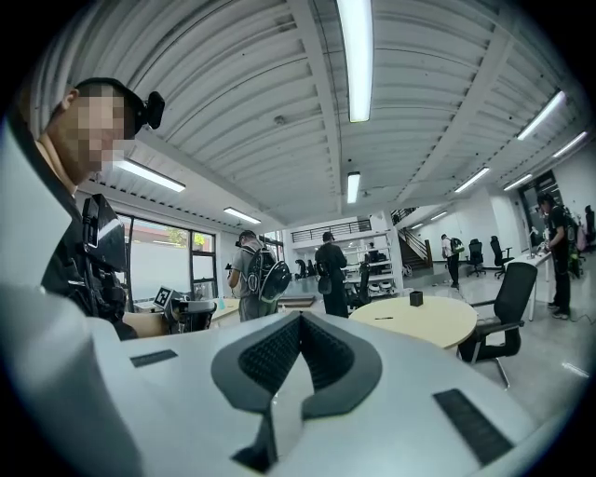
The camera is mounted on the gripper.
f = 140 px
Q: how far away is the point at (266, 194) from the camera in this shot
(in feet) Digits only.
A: 9.9
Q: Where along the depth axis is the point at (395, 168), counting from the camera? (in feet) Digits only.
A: 7.7
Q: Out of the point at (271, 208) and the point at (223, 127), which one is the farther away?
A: point at (271, 208)
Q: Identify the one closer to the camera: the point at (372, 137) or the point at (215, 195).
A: point at (372, 137)
